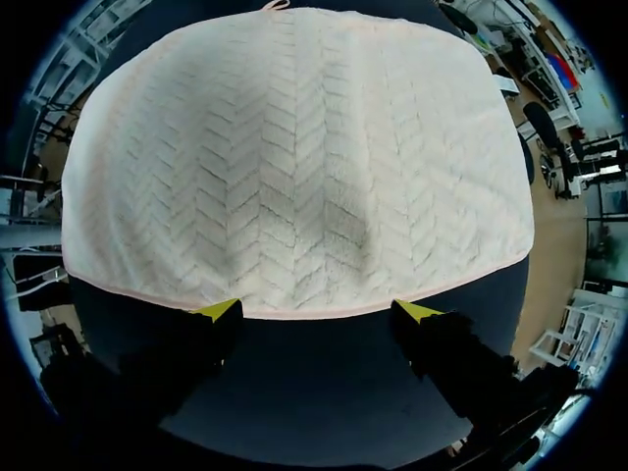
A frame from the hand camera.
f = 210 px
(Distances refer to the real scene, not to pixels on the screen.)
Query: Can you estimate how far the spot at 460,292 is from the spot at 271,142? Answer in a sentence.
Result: As the crow flies, the spot at 271,142 to the spot at 460,292 is 0.211 m.
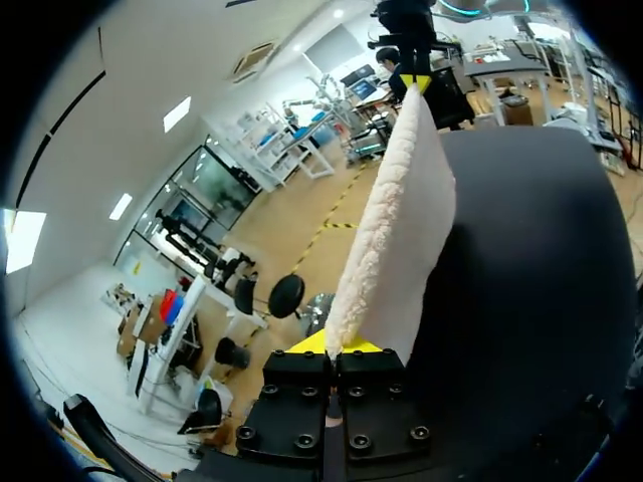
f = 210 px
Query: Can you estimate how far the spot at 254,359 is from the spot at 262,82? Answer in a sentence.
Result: As the crow flies, the spot at 262,82 to the spot at 254,359 is 4.552 m.
